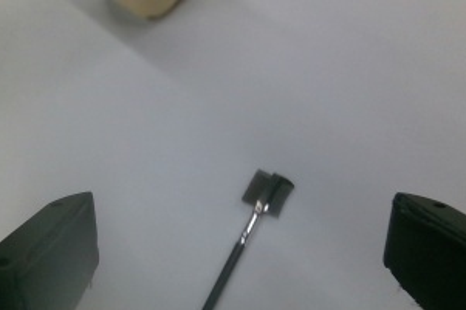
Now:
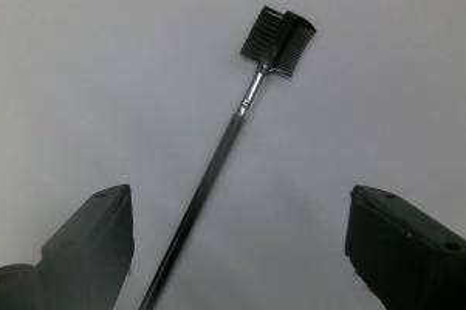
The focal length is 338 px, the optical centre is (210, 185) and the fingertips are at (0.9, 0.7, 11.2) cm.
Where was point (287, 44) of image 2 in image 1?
[274, 194]
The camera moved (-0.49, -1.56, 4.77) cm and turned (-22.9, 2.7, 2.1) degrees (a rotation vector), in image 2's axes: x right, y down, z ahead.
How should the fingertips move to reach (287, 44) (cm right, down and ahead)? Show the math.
In image 1: (274, 194)
Lens distortion: small
Corrected for the turn = (274, 194) rotated by (22.9, -2.7, -2.1) degrees = (259, 51)
Parallax in x = 259 - 287 = -28 px
Pixels from centre = 259 - 210 = 49 px
Depth = (focal length * move right - pixels from centre * move ahead) / parallax = (338 * (-0.49) - 49 * 4.77) / (-28) = (-165.62 - 233.73) / (-28) = -399.35 / (-28) = 14.3 cm
Right of the camera = (x - centre x) * depth / focal length = (287 - 210) * 14.3 / 338 = 3.3 cm
Down from the camera = (y - centre y) * depth / focal length = (44 - 185) * 14.3 / 338 = -6.0 cm
From the fingertips = (right, down, depth) - fingertips = (3.3, -6.0, 14.3) - (0.9, 0.7, 11.2) = (2.4, -6.7, 3.1) cm
Is that point where the fingertips would close? no
